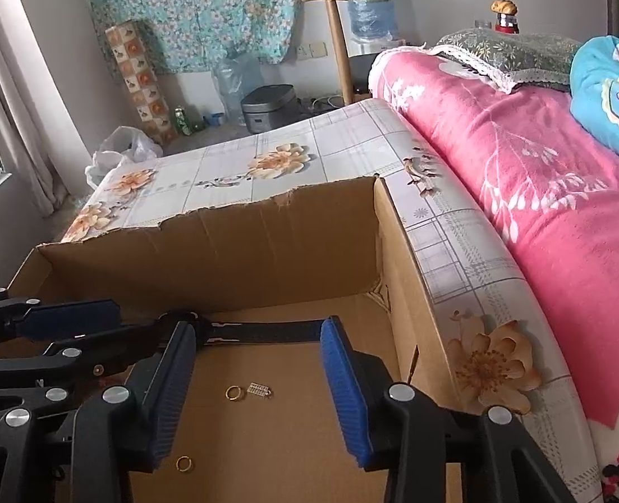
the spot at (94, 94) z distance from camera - 1.48 meters
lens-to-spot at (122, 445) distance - 0.06 meters
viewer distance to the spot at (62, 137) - 1.38 meters
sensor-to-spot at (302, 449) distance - 0.21 meters
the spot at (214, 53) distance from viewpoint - 1.69 meters
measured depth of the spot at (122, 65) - 1.50 meters
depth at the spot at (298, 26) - 1.64 meters
